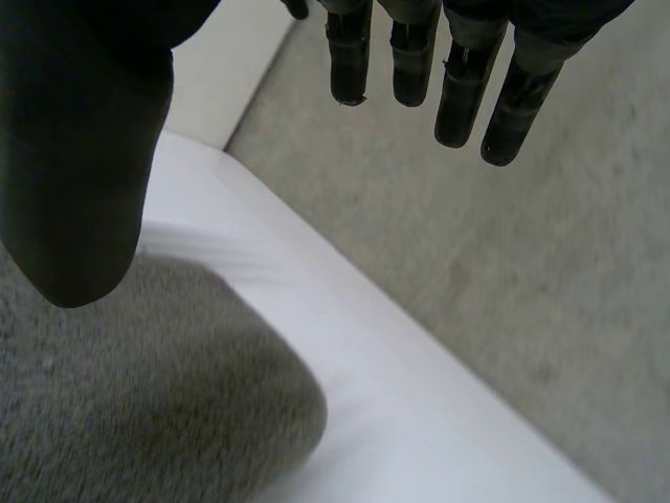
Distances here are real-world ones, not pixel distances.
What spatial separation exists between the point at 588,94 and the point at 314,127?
44.6cm

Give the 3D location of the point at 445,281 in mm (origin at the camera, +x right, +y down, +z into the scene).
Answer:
(184, 54, 667)

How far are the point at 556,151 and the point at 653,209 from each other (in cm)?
14.0

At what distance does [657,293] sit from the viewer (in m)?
0.524

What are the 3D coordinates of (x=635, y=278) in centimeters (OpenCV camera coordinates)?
(39.9, 4.0, 53.5)

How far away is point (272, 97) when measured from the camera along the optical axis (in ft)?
2.735

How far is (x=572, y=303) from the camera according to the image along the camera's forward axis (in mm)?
576

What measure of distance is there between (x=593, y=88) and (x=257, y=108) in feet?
1.956

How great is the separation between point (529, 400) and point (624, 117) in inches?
16.32

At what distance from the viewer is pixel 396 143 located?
0.700m

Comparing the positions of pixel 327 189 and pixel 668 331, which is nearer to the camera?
pixel 668 331

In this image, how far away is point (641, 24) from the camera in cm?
52.0

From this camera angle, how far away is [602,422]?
56.1 centimetres

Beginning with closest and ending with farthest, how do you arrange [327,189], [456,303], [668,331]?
1. [668,331]
2. [456,303]
3. [327,189]

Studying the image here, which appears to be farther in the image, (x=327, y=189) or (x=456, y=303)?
(x=327, y=189)

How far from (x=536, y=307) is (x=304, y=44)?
62.2cm

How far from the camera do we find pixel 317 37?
2.531ft

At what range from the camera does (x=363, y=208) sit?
73.8 centimetres

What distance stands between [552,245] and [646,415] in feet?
0.817

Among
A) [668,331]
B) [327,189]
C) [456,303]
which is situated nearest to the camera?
[668,331]

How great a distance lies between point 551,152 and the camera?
1.903ft

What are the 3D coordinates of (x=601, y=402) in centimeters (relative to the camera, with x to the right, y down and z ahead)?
(37.2, 21.3, 56.2)

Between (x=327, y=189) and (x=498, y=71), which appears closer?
(x=498, y=71)
